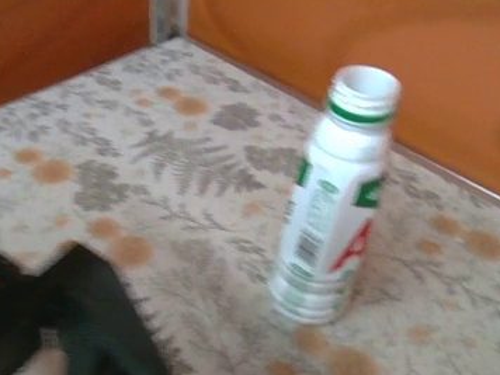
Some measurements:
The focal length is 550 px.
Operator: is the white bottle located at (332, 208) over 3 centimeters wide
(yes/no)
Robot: yes
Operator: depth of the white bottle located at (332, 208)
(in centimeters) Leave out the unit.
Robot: 34.9
